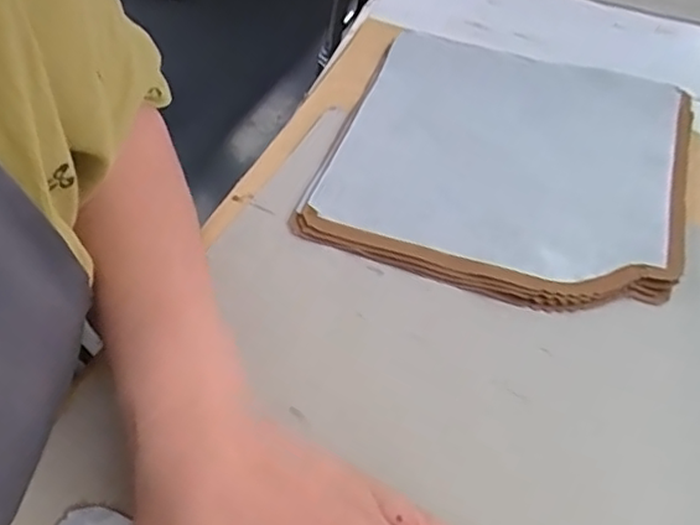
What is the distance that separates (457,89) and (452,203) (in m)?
0.122

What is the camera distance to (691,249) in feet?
1.418

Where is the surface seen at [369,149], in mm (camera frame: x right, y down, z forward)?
(13, -76, 478)

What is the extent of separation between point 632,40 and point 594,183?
0.812 ft

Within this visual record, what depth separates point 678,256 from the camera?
420 millimetres

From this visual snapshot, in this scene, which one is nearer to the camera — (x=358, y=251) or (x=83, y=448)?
(x=83, y=448)

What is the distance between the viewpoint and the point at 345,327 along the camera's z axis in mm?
378

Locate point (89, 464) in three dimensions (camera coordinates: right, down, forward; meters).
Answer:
(-0.112, 0.087, 0.287)

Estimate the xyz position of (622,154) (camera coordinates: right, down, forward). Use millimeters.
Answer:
(176, -70, 473)

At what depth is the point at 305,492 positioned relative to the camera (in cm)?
24.9

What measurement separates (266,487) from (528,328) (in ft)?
0.633

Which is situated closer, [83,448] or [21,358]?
[21,358]

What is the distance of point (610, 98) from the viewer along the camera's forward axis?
1.683 feet

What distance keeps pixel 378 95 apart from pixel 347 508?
0.328 m

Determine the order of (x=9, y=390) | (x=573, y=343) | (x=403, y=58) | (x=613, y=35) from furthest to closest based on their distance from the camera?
(x=613, y=35) > (x=403, y=58) > (x=573, y=343) > (x=9, y=390)

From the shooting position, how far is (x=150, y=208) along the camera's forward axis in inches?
12.77

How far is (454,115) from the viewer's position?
49.9 centimetres

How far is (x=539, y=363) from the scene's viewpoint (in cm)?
36.7

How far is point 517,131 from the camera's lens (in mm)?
478

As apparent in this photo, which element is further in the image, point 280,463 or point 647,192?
point 647,192

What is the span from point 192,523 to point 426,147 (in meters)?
0.317

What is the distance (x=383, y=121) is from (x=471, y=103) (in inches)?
2.54

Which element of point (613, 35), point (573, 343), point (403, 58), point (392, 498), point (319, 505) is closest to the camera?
point (319, 505)
